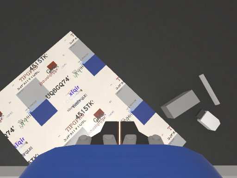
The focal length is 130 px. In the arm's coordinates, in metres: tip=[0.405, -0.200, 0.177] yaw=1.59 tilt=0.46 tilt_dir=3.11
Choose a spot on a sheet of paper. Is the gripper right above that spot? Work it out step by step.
Sheet of paper: at (72, 102)
Spot straight below the gripper: (117, 120)
Offset right in the image ~ -0.082 m
Offset up in the image ~ 0.033 m
Image right, in the arm's axes = (cos(yaw), sin(yaw)) = (cos(1.59), sin(1.59)) = (-0.019, 1.000)
Image up, in the arm's axes = (-sin(yaw), cos(yaw)) = (-1.000, -0.019)
Move = offset right * image right + offset up * image up = -0.082 * (-0.019, 1.000) + 0.033 * (-1.000, -0.019) = (-0.031, -0.083) m
Goal = tip + move = (0.405, -0.200) + (-0.031, -0.083) = (0.374, -0.283) m
Distance to move = sqrt((-0.031)**2 + (-0.083)**2) = 0.089 m
Lined up (within 0.02 m)? 0.089 >= 0.02, so no
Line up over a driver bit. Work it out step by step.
Driver bit: at (209, 89)
Spot straight below the gripper: (117, 120)
Offset right in the image ~ 0.165 m
Offset up in the image ~ 0.053 m
Image right, in the arm's axes = (cos(yaw), sin(yaw)) = (cos(1.59), sin(1.59)) = (-0.019, 1.000)
Image up, in the arm's axes = (-sin(yaw), cos(yaw)) = (-1.000, -0.019)
Move = offset right * image right + offset up * image up = 0.165 * (-0.019, 1.000) + 0.053 * (-1.000, -0.019) = (-0.056, 0.164) m
Goal = tip + move = (0.405, -0.200) + (-0.056, 0.164) = (0.349, -0.036) m
Distance to move = sqrt((-0.056)**2 + 0.164**2) = 0.173 m
Lined up to begin with (within 0.02 m)? 0.173 >= 0.02, so no
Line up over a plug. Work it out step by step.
Plug: at (207, 119)
Spot straight below the gripper: (117, 120)
Offset right in the image ~ 0.153 m
Offset up in the image ~ 0.000 m
Image right, in the arm's axes = (cos(yaw), sin(yaw)) = (cos(1.59), sin(1.59)) = (-0.019, 1.000)
Image up, in the arm's axes = (-sin(yaw), cos(yaw)) = (-1.000, -0.019)
Move = offset right * image right + offset up * image up = 0.153 * (-0.019, 1.000) + 0.000 * (-1.000, -0.019) = (-0.003, 0.153) m
Goal = tip + move = (0.405, -0.200) + (-0.003, 0.153) = (0.402, -0.047) m
Distance to move = sqrt((-0.003)**2 + 0.153**2) = 0.153 m
Lined up to begin with (within 0.02 m)? 0.153 >= 0.02, so no
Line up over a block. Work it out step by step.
Block: at (180, 104)
Spot straight below the gripper: (117, 120)
Offset right in the image ~ 0.100 m
Offset up in the image ~ 0.026 m
Image right, in the arm's axes = (cos(yaw), sin(yaw)) = (cos(1.59), sin(1.59)) = (-0.019, 1.000)
Image up, in the arm's axes = (-sin(yaw), cos(yaw)) = (-1.000, -0.019)
Move = offset right * image right + offset up * image up = 0.100 * (-0.019, 1.000) + 0.026 * (-1.000, -0.019) = (-0.028, 0.100) m
Goal = tip + move = (0.405, -0.200) + (-0.028, 0.100) = (0.377, -0.100) m
Distance to move = sqrt((-0.028)**2 + 0.100**2) = 0.104 m
Lined up to begin with (within 0.02 m)? 0.104 >= 0.02, so no
